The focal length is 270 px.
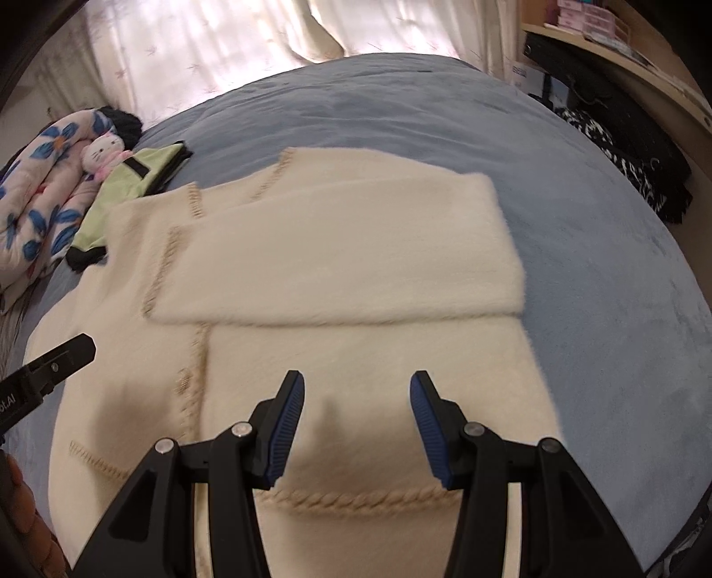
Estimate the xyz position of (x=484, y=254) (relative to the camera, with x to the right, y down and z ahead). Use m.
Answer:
(0.102, -0.042, 0.200)

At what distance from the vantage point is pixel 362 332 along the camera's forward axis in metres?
0.19

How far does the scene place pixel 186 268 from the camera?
25.3cm

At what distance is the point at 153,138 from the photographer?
2.161ft

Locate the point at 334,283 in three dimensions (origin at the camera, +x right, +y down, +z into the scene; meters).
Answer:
(-0.018, -0.017, 0.215)

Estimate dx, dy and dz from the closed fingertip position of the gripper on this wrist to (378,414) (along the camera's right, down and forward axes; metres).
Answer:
(0.012, 0.031, 0.031)

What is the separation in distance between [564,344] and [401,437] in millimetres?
142

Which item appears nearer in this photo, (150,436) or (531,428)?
(531,428)

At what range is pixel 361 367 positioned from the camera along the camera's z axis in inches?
7.01

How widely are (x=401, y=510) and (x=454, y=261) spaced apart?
0.18 metres

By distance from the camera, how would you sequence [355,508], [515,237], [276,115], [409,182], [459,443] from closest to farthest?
1. [459,443]
2. [355,508]
3. [515,237]
4. [409,182]
5. [276,115]

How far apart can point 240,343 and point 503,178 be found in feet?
1.11

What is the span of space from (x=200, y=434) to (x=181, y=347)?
3.20 inches

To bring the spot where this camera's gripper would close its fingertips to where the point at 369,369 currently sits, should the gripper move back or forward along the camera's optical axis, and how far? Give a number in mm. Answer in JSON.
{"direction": "forward", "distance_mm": 47}

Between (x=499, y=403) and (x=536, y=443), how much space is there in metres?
0.04

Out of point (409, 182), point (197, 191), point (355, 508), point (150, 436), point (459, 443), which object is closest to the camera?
point (459, 443)

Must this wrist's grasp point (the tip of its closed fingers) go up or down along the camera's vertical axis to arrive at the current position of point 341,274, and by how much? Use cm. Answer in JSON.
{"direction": "up", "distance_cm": 6.2}

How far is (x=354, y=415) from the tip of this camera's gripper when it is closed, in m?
0.05

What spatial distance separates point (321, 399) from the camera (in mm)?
169

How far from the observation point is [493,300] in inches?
7.24

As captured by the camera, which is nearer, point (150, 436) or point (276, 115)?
point (150, 436)

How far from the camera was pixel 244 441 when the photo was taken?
69 millimetres

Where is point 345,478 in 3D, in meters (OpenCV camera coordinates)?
(-0.007, 0.103, 0.140)

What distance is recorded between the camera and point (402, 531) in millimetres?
116

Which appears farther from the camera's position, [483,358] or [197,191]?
[197,191]

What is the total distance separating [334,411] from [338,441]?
0.02m

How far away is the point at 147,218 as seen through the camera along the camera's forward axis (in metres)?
0.31
